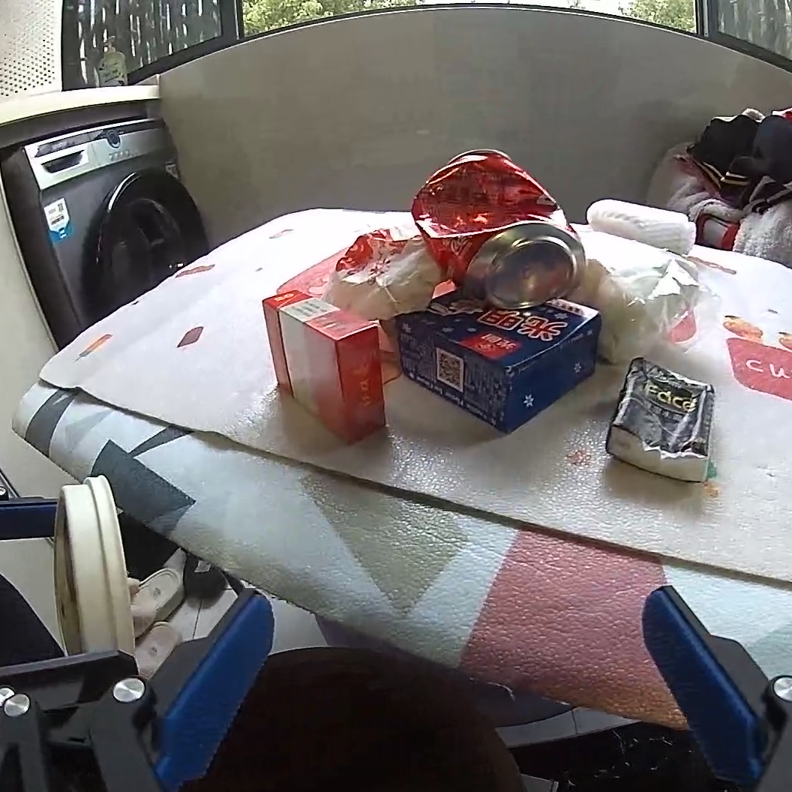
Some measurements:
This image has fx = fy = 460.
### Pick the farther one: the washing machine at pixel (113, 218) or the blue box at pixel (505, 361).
The more distant is the washing machine.

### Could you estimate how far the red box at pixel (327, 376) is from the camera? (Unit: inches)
About 8.2 inches from the camera.

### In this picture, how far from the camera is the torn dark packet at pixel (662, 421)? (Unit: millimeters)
The depth is 194 millimeters.

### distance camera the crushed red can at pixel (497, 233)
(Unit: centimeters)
19.4 centimeters or so.

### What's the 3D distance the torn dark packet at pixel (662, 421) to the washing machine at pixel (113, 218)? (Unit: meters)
I get 1.032 meters.

